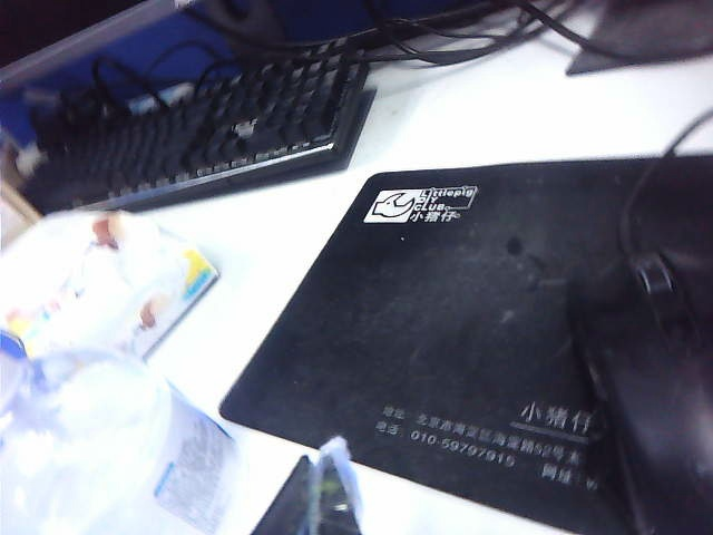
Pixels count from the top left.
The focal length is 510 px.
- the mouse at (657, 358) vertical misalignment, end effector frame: Down by 32 millimeters
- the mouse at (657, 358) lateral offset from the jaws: Right by 105 millimeters
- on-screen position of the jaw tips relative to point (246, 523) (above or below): Above
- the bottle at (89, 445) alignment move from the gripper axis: Left by 85 millimeters, down by 60 millimeters
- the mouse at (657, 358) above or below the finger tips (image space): Above
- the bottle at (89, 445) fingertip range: 116 millimeters
